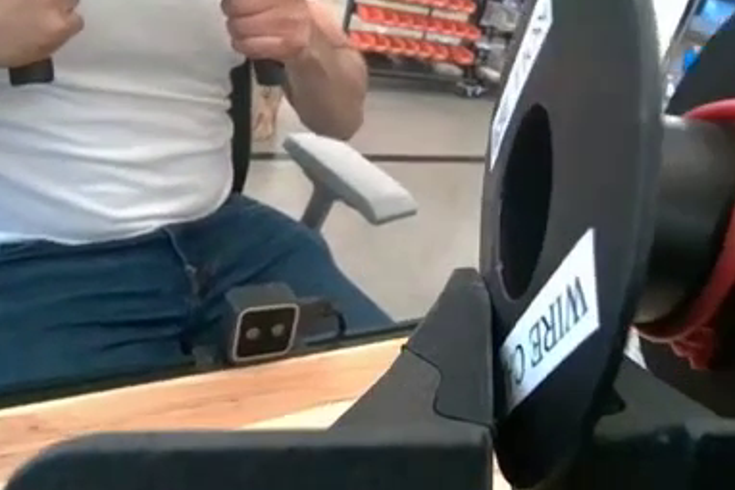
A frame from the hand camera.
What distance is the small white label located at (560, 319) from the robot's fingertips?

41 millimetres

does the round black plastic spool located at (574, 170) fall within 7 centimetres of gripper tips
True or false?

True

